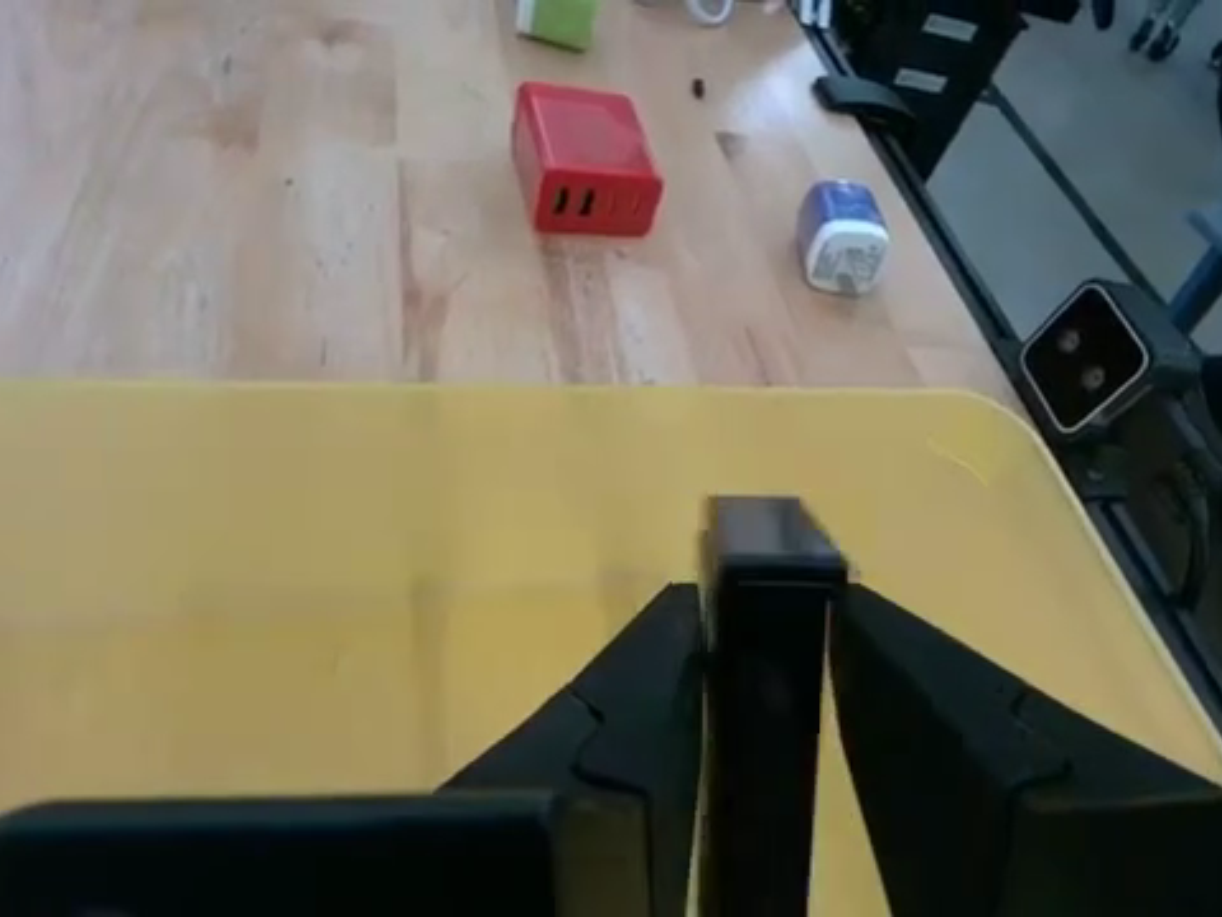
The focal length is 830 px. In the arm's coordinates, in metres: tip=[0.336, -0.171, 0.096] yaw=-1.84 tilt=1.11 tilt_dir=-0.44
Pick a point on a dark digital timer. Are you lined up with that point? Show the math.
Dark digital timer: at (770, 612)
Going straight down, the gripper lands at: (760, 611)
Error right in the picture ~ -0.004 m
Error up in the picture ~ -0.007 m
Picture right, in the arm's axes = (cos(yaw), sin(yaw)) = (cos(-1.84), sin(-1.84)) = (-0.266, -0.964)
Picture up, in the arm's axes = (-sin(yaw), cos(yaw)) = (0.964, -0.266)
Move = error right * picture right + error up * picture up = -0.004 * (-0.266, -0.964) + (-0.007) * (0.964, -0.266) = (-0.006, 0.006) m
Goal = tip + move = (0.336, -0.171) + (-0.006, 0.006) = (0.330, -0.165) m
Distance to move = sqrt((-0.006)**2 + 0.006**2) = 0.008 m
Lined up (within 0.02 m)? 0.008 < 0.02, so yes
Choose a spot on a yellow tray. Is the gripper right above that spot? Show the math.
Yellow tray: at (245, 561)
Going straight down, the gripper lands at: (760, 611)
Error right in the picture ~ -0.084 m
Error up in the picture ~ 0.043 m
Picture right, in the arm's axes = (cos(yaw), sin(yaw)) = (cos(-1.84), sin(-1.84)) = (-0.266, -0.964)
Picture up, in the arm's axes = (-sin(yaw), cos(yaw)) = (0.964, -0.266)
Move = error right * picture right + error up * picture up = -0.084 * (-0.266, -0.964) + 0.043 * (0.964, -0.266) = (0.064, 0.070) m
Goal = tip + move = (0.336, -0.171) + (0.064, 0.070) = (0.400, -0.101) m
Distance to move = sqrt(0.064**2 + 0.070**2) = 0.095 m
Lined up (within 0.02 m)? 0.095 >= 0.02, so no
